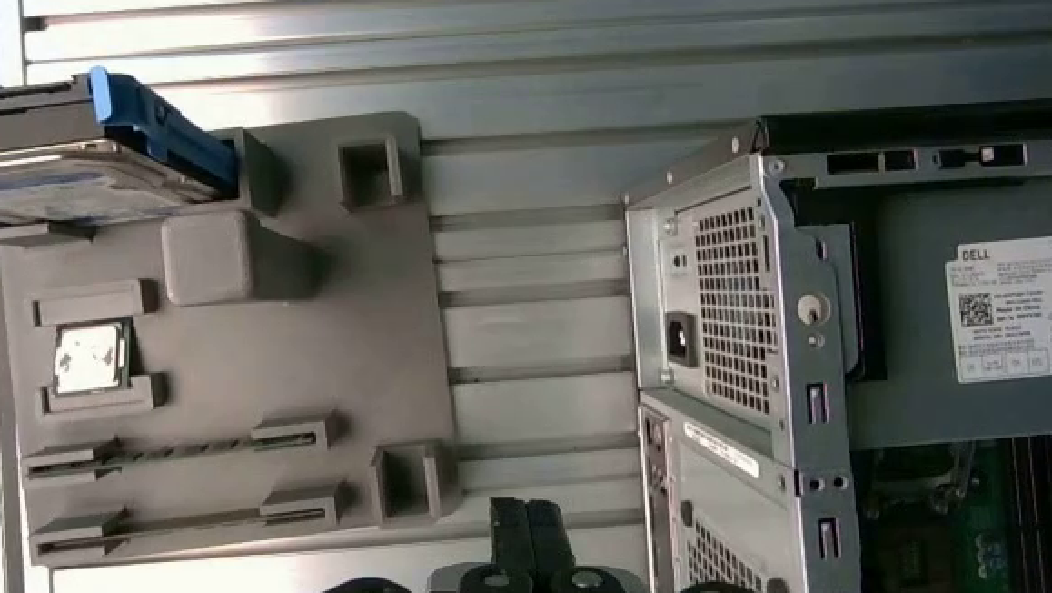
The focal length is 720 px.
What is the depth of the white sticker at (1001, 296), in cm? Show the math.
Real span ≈ 4.2 cm
Edges: (997, 243), (1009, 377)
Span in the image = √((1009 − 997)² + (377 − 243)²) = 135 px
Depth = focal length × real span / span in the image = 720 × 4.2 / 135 = 22.4 cm
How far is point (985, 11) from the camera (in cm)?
38.7
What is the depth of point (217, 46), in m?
0.375
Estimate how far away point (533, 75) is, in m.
0.379
